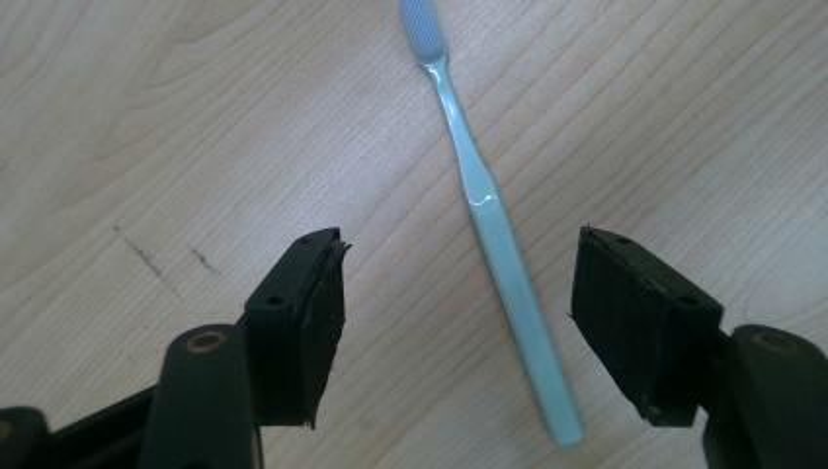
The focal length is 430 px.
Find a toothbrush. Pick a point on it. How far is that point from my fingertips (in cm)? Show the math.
Where the fingertips would meet: at (450, 262), depth ≈ 11.4 cm
Toothbrush: at (489, 212), depth ≈ 16.0 cm
Forward = object depth - fingertip depth = 16.0 - 11.4 = 4.6 cm
Right of the fingertips ≈ 1.9 cm
Down from the fingertips ≈ -1.6 cm
Total distance = √(forward² + right² + down²) = √(4.6² + 1.9² + (-1.6)²) = 5.2 cm
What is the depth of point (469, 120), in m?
0.161
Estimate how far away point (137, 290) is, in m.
0.190
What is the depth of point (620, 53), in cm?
15.1
